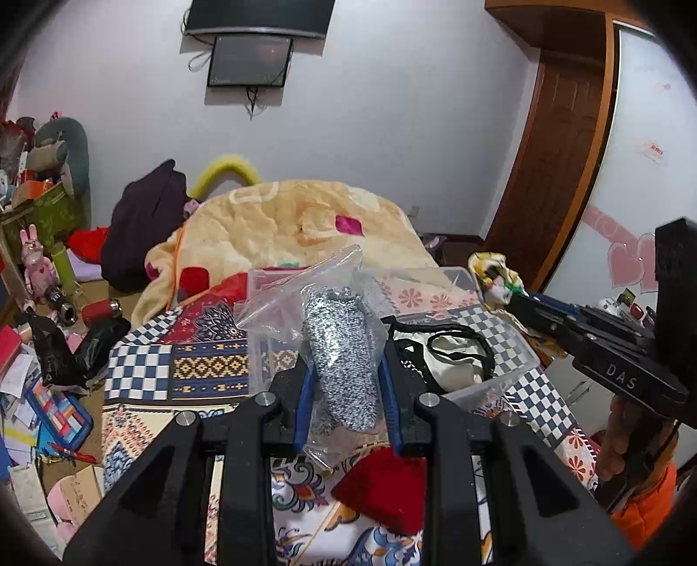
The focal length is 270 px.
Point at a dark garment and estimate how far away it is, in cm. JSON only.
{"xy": [148, 211], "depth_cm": 57.6}
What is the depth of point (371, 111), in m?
1.335
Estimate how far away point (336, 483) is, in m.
0.168
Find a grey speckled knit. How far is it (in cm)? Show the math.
Position in the image: (337, 333)
Opposite edges: (314, 362), (372, 356)
Apparent size = sqrt((372 - 314)**2 + (362 - 356)**2) = 58 px
Physical size ~ 2.3 cm
Distance = focal length * physical size / apparent size = 270 * 2.3 / 58 = 10.7 cm
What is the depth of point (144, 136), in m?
0.939
